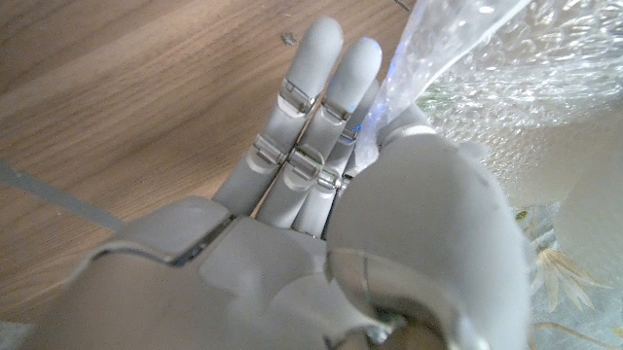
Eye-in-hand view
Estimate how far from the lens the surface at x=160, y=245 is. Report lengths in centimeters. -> 5.8cm
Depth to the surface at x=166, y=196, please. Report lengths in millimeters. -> 252mm
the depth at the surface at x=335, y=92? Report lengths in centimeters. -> 8.8cm
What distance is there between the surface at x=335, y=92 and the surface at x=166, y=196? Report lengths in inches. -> 9.8in
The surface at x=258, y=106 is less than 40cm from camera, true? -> yes
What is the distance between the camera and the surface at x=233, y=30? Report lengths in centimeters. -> 17.2cm
